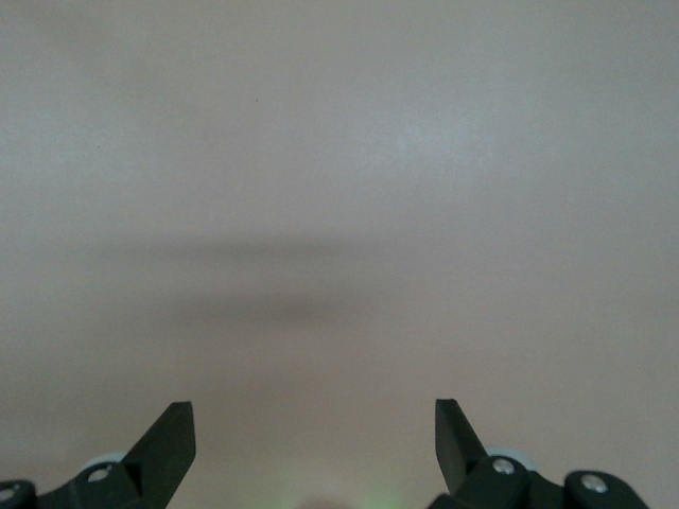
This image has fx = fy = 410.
* **camera depth of the spot at pixel column 518, row 49:** 55.8 centimeters
* **the spot at pixel column 315, row 392 observed depth:** 65.8 centimeters
* **the spot at pixel column 533, row 301 camera range:** 61.6 centimeters
* **straight-line distance the spot at pixel column 315, row 392 to the spot at pixel column 584, row 339:** 42.3 centimeters
* **measured distance the spot at pixel column 31, row 225 to the spot at pixel column 315, row 230:** 44.4 centimeters
* **measured depth of the spot at pixel column 315, row 230:** 61.3 centimeters
* **the spot at pixel column 36, row 483 z-depth:** 70.4 centimeters
* **distance camera to the spot at pixel column 584, row 339:** 62.1 centimeters
